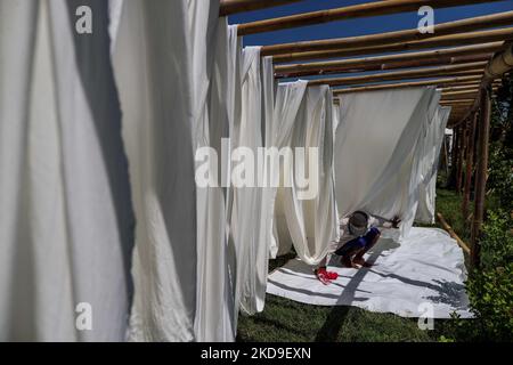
Let me know the length of the white hanging cloth at (x=249, y=181). [feet] Answer in JSON. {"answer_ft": 8.1}
Depth to the horizontal bamboo beam at (x=391, y=62), please. [feet] Answer in JSON. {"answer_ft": 15.4}
Guess how far the white hanging cloth at (x=249, y=181) is from the lens. [feet] Answer in JSON. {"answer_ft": 13.5}
